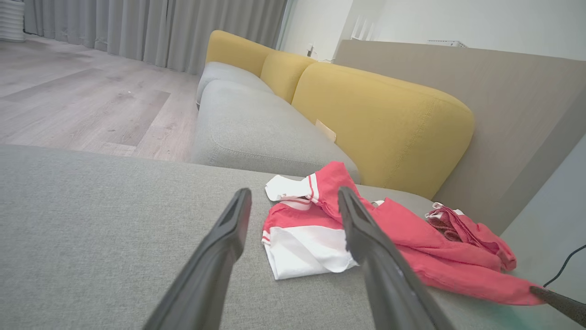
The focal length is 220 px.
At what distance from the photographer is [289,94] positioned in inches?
67.69

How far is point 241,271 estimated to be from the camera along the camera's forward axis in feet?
0.764

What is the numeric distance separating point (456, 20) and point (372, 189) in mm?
1284

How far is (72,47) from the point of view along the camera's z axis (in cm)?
245.3

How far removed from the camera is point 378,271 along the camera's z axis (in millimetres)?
66

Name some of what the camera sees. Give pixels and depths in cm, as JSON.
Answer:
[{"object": "white sleeves", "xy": [295, 193], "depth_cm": 34.9}]

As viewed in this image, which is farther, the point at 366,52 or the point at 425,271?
the point at 366,52

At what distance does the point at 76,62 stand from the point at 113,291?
2900 mm

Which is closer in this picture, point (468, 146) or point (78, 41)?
point (468, 146)

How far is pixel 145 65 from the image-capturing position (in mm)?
2802

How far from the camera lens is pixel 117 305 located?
171 mm

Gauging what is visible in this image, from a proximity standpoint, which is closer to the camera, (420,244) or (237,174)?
(420,244)

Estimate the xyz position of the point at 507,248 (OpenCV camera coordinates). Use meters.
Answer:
(0.409, 0.140, 0.409)

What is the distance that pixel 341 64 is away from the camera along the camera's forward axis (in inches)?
68.22

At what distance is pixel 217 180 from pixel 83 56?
10.233 ft

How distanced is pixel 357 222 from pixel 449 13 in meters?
1.725

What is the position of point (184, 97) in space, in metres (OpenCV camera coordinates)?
(-1.023, -0.726, 2.076)

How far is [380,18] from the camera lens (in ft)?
5.766
